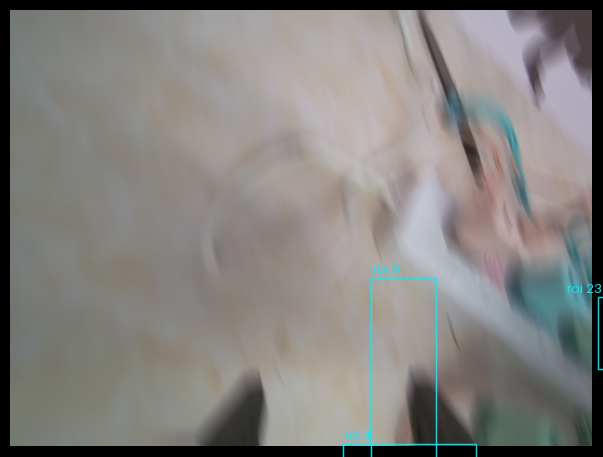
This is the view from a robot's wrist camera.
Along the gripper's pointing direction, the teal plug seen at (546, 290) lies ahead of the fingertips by 117 millimeters.
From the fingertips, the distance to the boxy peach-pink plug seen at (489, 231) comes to 160 millimeters.
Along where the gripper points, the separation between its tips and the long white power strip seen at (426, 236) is 133 millimeters.
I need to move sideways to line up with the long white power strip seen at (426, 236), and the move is 74 millimeters right.
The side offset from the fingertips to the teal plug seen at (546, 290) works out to 173 millimeters right.
